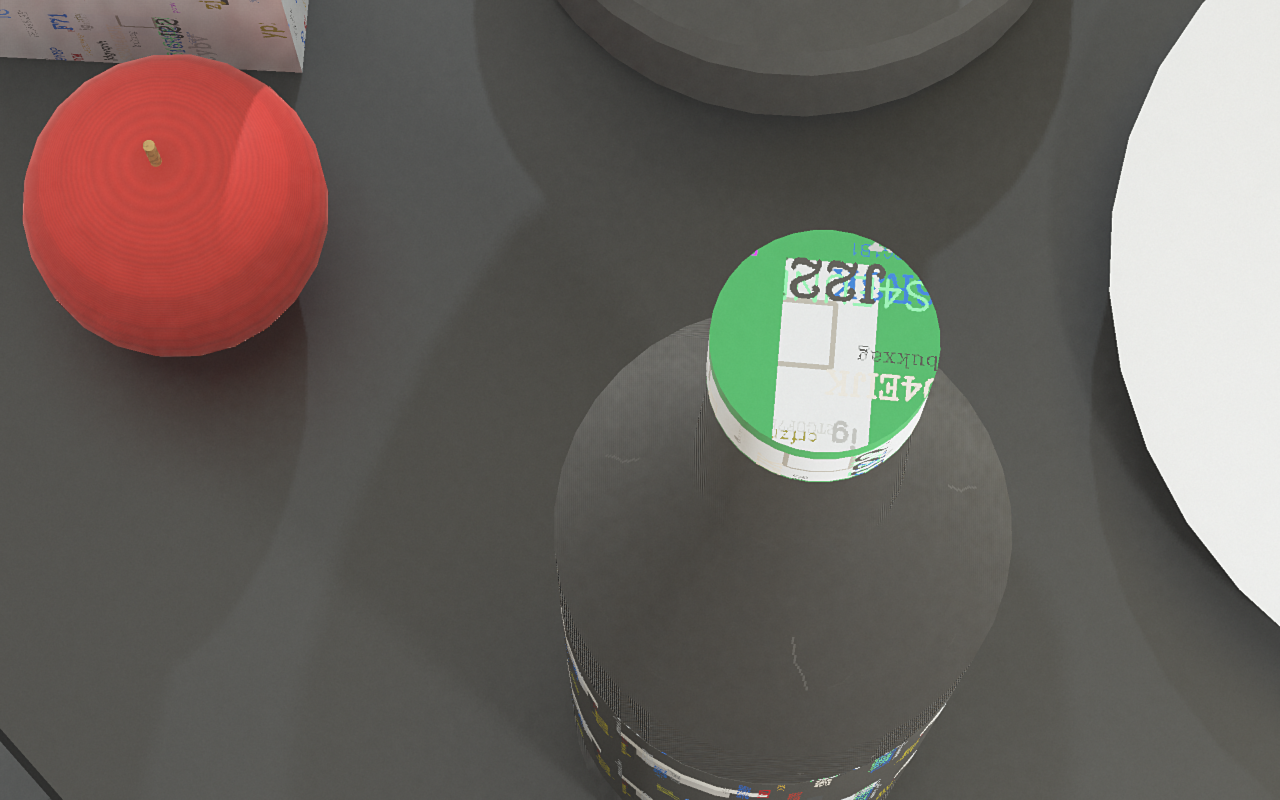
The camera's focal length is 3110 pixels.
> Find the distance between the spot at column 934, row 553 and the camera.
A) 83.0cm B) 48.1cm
B
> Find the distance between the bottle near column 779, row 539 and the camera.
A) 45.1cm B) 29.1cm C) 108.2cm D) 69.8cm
A
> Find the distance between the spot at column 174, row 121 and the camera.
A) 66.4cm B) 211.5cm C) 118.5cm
A
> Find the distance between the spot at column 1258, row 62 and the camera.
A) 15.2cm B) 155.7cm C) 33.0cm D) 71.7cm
D
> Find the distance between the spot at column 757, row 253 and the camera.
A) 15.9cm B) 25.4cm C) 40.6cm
C
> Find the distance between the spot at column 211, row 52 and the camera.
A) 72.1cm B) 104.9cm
A
